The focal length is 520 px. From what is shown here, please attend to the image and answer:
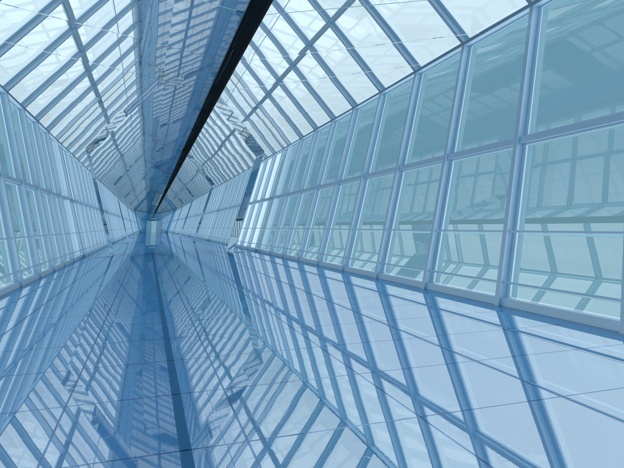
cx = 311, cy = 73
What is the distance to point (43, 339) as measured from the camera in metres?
5.36

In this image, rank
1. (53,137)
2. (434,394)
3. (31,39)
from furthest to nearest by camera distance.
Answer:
(53,137) → (31,39) → (434,394)

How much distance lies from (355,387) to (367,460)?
1141 mm

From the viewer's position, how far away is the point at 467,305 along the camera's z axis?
6885 mm

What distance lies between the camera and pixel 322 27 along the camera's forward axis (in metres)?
7.29

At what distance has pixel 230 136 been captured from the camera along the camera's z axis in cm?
1630

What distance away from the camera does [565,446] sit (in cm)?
257

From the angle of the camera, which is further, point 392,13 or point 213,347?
point 392,13

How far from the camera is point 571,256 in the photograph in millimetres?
42291

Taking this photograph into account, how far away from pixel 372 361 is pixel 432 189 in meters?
33.7

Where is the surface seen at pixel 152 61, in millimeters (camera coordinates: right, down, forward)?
(-2678, -201, 8672)

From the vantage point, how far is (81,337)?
5384mm

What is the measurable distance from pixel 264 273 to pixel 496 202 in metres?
32.6

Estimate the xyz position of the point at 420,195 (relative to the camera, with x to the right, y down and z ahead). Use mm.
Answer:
(7453, 8407, 35352)

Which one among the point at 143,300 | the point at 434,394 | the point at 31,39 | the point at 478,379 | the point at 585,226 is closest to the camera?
the point at 434,394

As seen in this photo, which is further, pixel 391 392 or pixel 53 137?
pixel 53 137

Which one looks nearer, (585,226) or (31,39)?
(31,39)

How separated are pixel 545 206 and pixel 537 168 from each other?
3.14 m

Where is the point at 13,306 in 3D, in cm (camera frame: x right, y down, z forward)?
(-443, 347, 766)

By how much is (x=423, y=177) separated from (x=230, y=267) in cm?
2466

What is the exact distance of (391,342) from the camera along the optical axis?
4864 mm

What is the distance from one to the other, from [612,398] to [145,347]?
3.87 m

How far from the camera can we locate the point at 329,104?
46.4 feet
